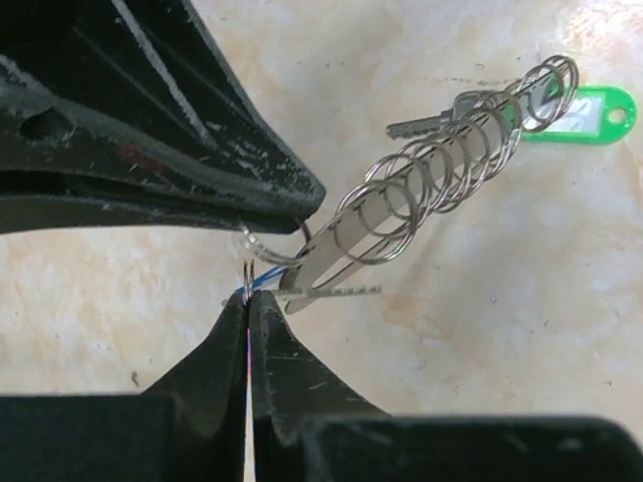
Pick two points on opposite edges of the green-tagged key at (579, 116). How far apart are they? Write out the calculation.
True span ≈ 2.2 cm
Edge pixels: (579, 87), (579, 142)
Apparent span = 142 − 87 = 55 px
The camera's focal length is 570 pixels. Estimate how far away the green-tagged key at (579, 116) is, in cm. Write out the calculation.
Depth = focal length × true span / apparent span = 570 × 2.2 / 55 = 22.8 cm
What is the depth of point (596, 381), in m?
0.222
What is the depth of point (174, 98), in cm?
13.0
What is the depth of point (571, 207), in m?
0.227
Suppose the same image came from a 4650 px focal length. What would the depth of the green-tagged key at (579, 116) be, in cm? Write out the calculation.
Depth = focal length × true span / apparent span = 4650 × 2.2 / 55 = 186.0 cm
